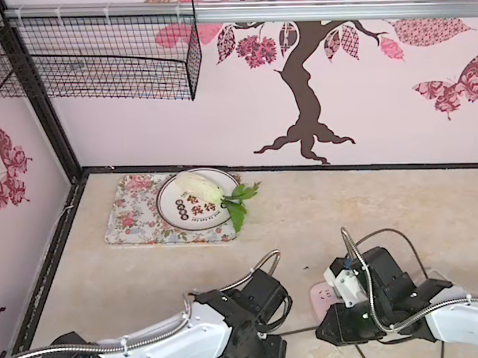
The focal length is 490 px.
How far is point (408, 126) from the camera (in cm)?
121.4
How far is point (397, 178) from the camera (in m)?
1.220
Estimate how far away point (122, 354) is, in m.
0.494
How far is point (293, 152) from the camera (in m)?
1.235
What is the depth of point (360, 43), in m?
1.043
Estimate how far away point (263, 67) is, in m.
1.074
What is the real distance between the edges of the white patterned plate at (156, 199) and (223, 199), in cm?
16.6
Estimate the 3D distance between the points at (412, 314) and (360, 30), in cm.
62.7
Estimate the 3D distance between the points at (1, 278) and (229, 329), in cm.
54.1
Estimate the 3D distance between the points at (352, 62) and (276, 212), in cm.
37.2
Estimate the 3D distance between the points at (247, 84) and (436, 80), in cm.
42.8
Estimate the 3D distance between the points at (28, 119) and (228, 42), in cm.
47.3
